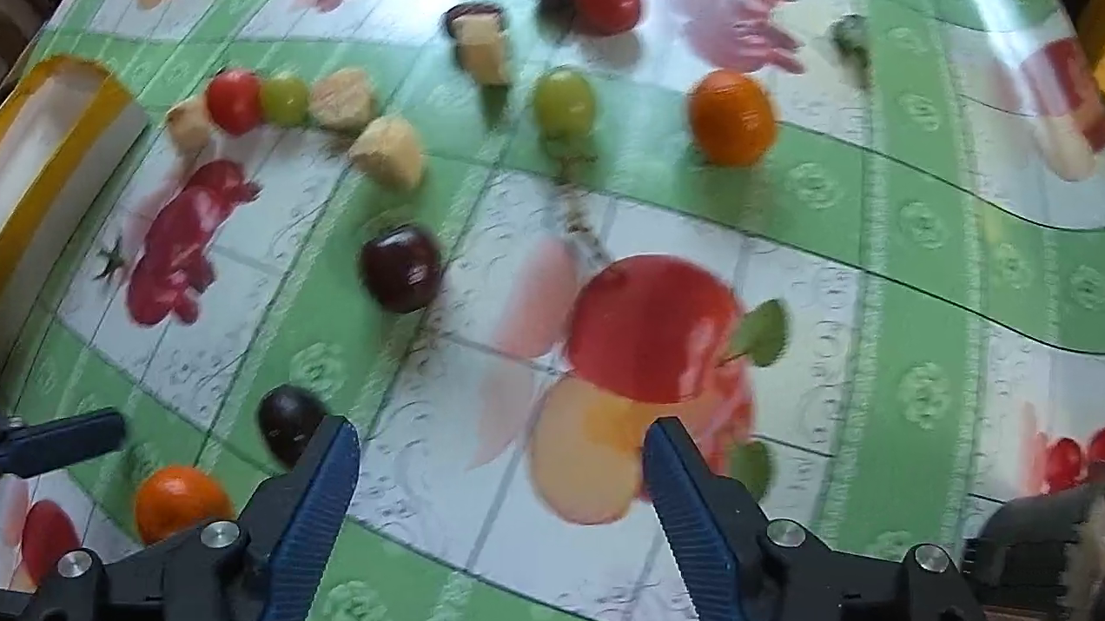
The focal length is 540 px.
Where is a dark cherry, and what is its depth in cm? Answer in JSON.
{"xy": [402, 267], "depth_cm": 16.7}
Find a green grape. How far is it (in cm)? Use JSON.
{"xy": [562, 98], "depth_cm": 18.5}
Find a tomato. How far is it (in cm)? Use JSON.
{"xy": [234, 95], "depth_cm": 21.9}
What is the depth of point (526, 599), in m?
0.14
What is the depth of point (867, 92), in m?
0.19
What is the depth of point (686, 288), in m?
0.17
